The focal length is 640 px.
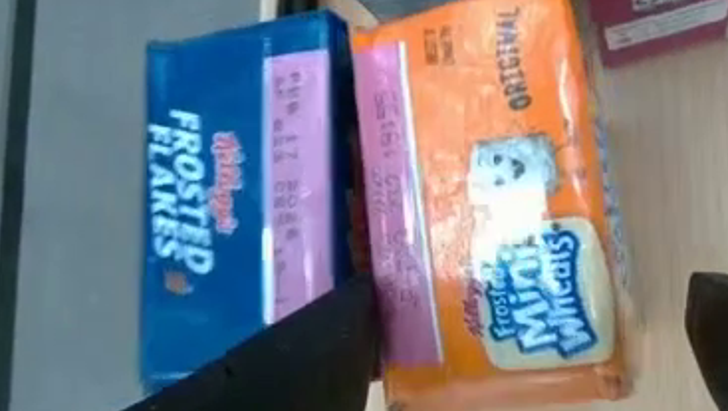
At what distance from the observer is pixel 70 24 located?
1760 mm

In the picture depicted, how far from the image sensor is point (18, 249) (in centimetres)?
174.7

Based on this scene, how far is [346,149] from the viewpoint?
0.109m

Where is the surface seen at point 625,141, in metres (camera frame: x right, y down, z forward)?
(0.090, -0.022, 0.210)

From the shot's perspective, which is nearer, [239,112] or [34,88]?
[239,112]

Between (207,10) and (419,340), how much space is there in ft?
5.207

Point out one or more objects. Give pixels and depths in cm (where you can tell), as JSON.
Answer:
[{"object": "blue box", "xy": [237, 219]}, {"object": "orange box", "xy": [504, 209], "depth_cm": 9.5}]

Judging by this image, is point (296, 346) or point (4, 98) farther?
point (4, 98)

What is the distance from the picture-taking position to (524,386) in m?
0.092

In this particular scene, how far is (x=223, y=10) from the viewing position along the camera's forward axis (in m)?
1.547

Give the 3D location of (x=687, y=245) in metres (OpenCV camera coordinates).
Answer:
(0.106, 0.013, 0.198)

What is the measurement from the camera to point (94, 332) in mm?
1601

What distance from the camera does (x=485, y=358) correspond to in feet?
0.307

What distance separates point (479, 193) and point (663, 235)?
133 millimetres

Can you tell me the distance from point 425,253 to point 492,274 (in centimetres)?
1.1

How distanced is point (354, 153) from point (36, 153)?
1.839 m

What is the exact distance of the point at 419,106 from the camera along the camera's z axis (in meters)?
0.105

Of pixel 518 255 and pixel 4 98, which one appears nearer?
pixel 518 255
